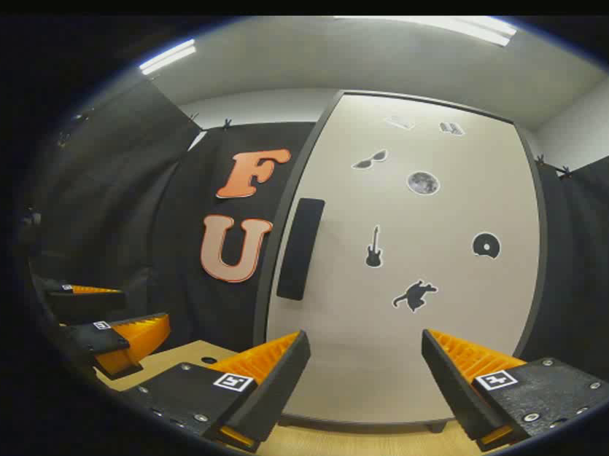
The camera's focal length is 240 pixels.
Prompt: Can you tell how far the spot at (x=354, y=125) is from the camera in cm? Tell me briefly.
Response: Roughly 35.8 cm.

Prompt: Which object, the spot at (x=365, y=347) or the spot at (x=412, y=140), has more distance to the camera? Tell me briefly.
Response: the spot at (x=412, y=140)

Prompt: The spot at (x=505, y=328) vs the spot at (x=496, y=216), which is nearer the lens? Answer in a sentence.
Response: The spot at (x=505, y=328) sits closer.

